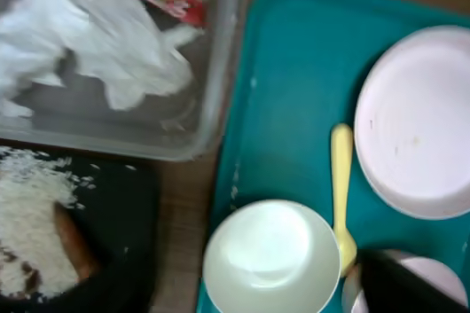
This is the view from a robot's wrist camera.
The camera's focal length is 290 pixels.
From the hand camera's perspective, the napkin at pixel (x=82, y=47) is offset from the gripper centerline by 4.8 centimeters up.
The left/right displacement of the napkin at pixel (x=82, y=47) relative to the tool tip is 14.6 centimeters to the left.
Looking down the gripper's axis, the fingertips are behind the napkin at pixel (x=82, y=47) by 18.0 centimeters.
